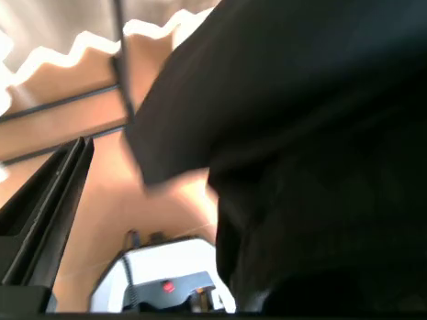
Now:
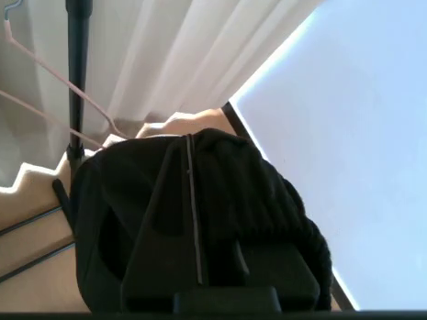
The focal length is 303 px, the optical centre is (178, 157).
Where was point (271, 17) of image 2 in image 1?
out of view
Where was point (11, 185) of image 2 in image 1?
[67, 53]
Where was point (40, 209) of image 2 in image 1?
[97, 85]
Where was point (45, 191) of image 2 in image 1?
[102, 68]
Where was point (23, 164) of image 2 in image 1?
[83, 32]
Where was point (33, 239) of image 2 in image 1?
[87, 116]
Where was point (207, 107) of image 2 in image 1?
out of view
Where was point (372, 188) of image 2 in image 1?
out of view
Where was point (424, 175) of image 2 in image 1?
out of view
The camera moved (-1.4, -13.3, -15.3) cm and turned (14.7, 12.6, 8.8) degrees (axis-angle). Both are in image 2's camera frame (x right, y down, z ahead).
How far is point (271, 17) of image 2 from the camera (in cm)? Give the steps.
Same point in image 1: out of view, so can't triangulate
Depth by eye ≈ 106.7 cm
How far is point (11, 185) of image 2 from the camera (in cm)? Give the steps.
Same point in image 1: (67, 53)
Lens distortion: small
Corrected for the turn = (67, 53) rotated by (-14.7, -12.6, -8.8) degrees = (-19, 152)
Disparity in y = 152 − 185 = -33 px
Pixels from centre = 152 − 157 = -5 px
Depth = (focal length × move down − pixels from centre × move ahead) / disparity = (303 × (-13.3) − (-5) × (-15.3)) / (-33) = (-4029.9 − 76.5) / (-33) = -4106.4 / (-33) = 124.4 cm
